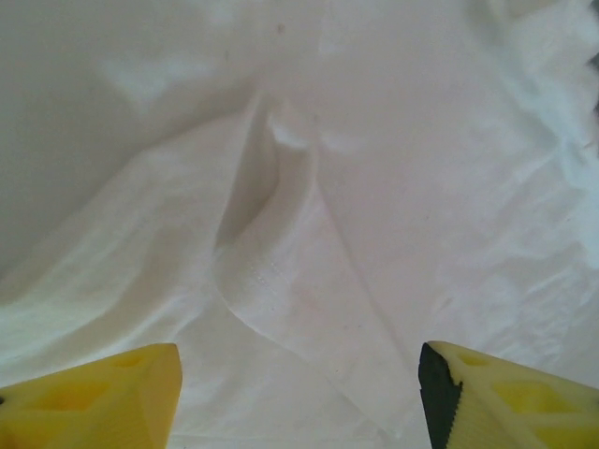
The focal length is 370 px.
the white cloth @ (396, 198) relative offset (hand frame): 2 inches to the right, 0 inches up, 3 inches forward.
